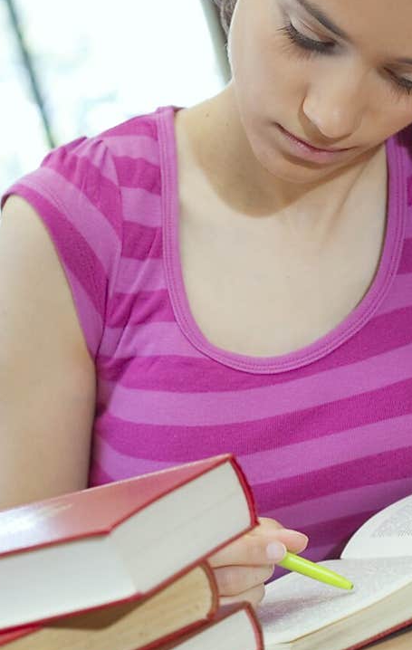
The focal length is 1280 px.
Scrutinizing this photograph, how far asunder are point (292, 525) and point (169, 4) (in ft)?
7.95

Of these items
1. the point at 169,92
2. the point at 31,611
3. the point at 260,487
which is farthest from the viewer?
the point at 169,92

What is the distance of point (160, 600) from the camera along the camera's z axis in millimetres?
644

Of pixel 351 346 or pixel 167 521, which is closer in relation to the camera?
pixel 167 521

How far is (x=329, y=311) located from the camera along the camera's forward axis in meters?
1.23

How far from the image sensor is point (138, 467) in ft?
3.92

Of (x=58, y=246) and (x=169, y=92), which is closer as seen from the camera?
(x=58, y=246)

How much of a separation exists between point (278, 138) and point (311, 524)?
1.16ft

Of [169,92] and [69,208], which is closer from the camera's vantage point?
[69,208]

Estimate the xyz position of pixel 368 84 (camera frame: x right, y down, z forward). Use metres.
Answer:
(0.13, -0.19, 1.03)

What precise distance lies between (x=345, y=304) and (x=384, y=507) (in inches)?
7.8

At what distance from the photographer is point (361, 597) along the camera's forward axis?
2.50ft

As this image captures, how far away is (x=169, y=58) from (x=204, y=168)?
2.18 metres

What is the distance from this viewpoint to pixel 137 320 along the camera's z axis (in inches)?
47.3

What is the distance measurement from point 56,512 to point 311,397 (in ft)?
1.79

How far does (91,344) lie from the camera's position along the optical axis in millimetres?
1203

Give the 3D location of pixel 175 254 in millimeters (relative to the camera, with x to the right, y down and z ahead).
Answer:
(-29, -66, 1215)

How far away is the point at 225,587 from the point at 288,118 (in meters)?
0.46

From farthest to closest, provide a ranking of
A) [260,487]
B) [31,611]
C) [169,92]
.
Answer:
[169,92] > [260,487] > [31,611]

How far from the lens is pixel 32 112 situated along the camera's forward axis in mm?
3494

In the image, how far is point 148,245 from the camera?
4.00 feet

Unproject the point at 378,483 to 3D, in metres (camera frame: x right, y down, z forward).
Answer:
(0.16, 0.15, 1.18)

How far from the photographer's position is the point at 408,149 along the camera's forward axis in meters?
1.32
